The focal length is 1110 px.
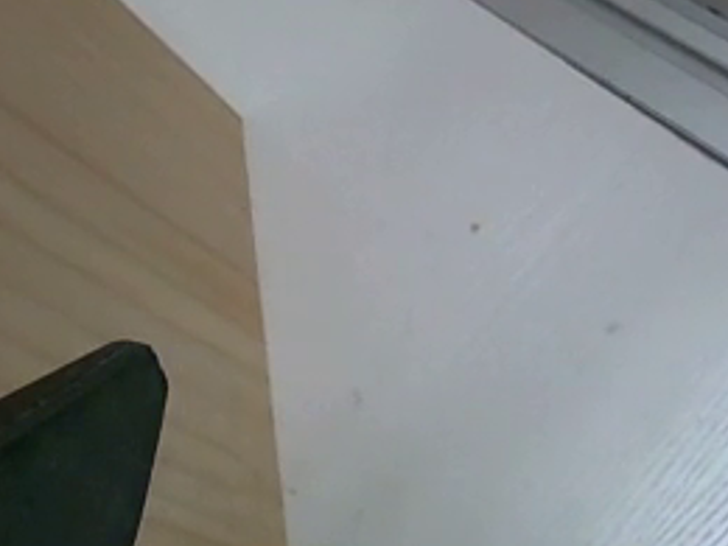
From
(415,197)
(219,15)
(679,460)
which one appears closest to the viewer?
(679,460)

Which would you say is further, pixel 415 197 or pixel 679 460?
pixel 415 197

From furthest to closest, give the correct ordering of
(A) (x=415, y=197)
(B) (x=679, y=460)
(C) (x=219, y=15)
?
(C) (x=219, y=15) → (A) (x=415, y=197) → (B) (x=679, y=460)

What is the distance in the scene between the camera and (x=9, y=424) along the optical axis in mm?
117

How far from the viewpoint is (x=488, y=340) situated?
14.62 inches

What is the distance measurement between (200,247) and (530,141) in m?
0.122

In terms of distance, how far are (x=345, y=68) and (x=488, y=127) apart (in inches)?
2.99

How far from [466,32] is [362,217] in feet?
0.284

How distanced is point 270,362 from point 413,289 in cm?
5.8

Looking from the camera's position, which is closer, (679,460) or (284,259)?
(679,460)

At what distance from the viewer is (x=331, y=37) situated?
465 mm

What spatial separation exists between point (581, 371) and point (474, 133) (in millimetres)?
106

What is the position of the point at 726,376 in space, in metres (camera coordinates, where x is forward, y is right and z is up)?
(0.329, 0.111, -0.032)

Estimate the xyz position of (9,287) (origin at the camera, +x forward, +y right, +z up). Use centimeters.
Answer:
(28.5, -8.6, -0.3)

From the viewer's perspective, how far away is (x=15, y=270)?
290mm

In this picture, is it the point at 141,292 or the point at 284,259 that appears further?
the point at 284,259

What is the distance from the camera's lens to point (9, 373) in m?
0.277

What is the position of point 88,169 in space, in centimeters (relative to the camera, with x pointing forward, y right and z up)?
(33.6, -7.9, 3.1)

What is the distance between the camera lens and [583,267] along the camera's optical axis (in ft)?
1.204

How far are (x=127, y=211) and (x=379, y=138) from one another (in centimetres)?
11.7

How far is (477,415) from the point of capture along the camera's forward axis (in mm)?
362

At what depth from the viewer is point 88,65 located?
356mm

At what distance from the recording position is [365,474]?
371 millimetres
